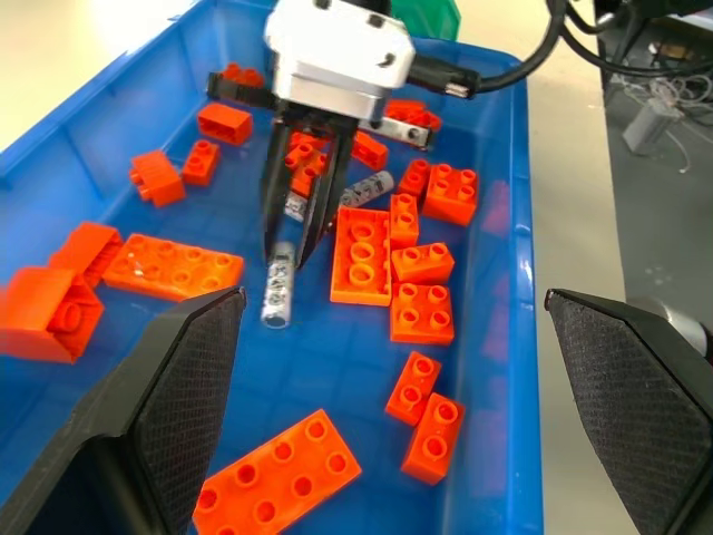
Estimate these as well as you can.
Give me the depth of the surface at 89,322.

approx. 19.2 cm

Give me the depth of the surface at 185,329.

approx. 7.2 cm

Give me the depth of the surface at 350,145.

approx. 21.2 cm

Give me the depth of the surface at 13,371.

approx. 18.1 cm

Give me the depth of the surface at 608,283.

approx. 25.9 cm

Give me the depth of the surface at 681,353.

approx. 6.7 cm

